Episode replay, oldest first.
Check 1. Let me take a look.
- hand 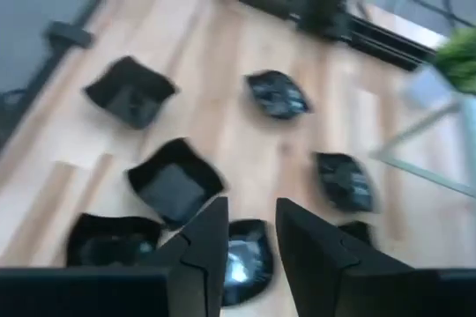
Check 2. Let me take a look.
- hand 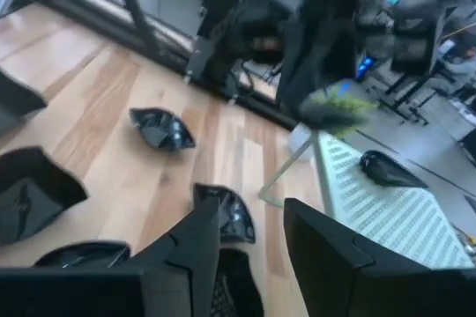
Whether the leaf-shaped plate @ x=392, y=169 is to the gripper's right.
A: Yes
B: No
A
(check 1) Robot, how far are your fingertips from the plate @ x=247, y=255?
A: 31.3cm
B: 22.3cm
B
